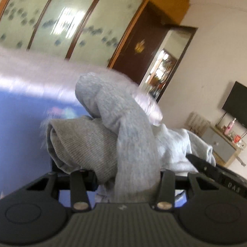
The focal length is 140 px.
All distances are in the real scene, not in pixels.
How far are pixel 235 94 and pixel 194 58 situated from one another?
2.672 feet

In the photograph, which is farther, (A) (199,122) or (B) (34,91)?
(A) (199,122)

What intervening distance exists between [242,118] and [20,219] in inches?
66.32

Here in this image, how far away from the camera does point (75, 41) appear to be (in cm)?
163.1

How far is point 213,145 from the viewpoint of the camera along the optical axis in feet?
3.506

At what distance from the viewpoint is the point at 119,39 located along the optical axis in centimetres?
184.4

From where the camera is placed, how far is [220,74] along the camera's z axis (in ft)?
4.533

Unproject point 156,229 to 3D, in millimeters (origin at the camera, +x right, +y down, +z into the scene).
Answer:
(12, 40, 42)

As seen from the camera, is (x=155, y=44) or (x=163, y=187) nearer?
(x=163, y=187)

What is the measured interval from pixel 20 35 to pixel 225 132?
274.3 cm

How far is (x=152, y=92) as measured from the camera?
2.825 meters

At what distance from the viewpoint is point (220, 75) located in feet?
4.549

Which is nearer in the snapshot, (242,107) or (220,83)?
(242,107)

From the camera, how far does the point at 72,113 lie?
2.268 feet

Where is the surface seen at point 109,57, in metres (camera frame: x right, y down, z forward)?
(-0.209, -0.995, 1.951)

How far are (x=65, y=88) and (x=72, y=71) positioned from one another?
32.4 cm

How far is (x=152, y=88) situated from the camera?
2.830m
